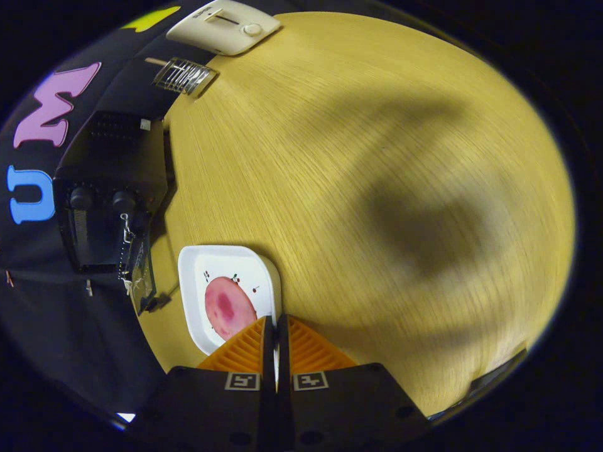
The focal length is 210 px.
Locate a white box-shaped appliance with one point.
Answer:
(224,26)

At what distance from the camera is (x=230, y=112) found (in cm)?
19.3

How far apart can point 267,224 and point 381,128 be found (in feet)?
0.39

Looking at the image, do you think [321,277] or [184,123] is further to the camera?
[184,123]

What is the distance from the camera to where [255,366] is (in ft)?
0.24

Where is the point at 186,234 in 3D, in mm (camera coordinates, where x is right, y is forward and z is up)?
(-148, 238, -12)

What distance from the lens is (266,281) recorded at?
0.16 m

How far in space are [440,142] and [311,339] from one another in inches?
6.24

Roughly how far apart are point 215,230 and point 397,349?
20.9cm

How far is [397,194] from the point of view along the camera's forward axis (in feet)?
0.37

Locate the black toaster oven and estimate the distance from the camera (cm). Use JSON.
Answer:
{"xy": [111, 206], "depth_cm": 19.5}

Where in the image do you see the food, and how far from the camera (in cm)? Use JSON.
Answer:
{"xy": [228, 307], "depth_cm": 17.9}

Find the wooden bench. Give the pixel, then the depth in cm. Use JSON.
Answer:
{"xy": [374, 189], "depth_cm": 12.0}

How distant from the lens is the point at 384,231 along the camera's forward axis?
0.12 meters

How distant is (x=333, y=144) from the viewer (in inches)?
5.20

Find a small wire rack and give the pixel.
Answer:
(183,76)

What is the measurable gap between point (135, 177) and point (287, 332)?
0.902 feet

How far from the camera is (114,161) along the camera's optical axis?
18.1cm

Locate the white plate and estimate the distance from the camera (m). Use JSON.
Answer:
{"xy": [198, 266], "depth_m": 0.217}

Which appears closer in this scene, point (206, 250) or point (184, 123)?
point (206, 250)

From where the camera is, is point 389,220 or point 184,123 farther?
point 184,123

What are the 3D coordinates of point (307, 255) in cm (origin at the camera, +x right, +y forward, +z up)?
(0.4, 14.5, -2.4)

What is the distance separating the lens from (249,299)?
16.6 cm
